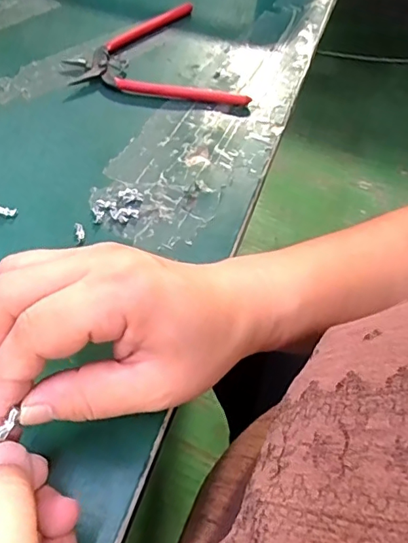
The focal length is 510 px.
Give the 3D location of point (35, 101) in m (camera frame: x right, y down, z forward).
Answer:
(-0.129, -0.130, 0.379)

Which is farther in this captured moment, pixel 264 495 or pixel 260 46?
pixel 260 46

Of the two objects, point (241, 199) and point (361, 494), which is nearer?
point (361, 494)

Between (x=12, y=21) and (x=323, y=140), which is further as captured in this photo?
(x=323, y=140)

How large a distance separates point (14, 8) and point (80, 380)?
1.294 ft

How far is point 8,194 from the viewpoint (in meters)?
0.33

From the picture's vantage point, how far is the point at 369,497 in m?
0.16

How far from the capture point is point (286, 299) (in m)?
0.24

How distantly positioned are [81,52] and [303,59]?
0.19m

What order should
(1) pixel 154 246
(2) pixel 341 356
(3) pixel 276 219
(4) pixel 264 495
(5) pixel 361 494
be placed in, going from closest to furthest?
(5) pixel 361 494
(4) pixel 264 495
(2) pixel 341 356
(1) pixel 154 246
(3) pixel 276 219

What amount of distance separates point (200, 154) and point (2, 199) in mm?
136

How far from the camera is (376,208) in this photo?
4.451ft

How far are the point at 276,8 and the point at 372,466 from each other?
1.425 ft

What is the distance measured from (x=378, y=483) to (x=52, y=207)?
245 mm

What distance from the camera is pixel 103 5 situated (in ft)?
1.51

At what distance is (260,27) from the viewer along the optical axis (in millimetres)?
452

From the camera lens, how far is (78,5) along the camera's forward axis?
0.45 meters

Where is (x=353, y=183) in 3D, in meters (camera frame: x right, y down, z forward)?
(0.406, -0.242, 1.400)

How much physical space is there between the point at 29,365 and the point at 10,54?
32.8cm

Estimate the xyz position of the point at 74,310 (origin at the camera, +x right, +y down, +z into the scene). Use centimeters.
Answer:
(-4.7, 1.4, 18.7)

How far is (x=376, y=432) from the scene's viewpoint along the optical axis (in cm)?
16.9

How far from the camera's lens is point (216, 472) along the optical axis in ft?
1.13

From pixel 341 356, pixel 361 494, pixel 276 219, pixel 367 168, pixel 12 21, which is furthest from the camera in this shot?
pixel 367 168
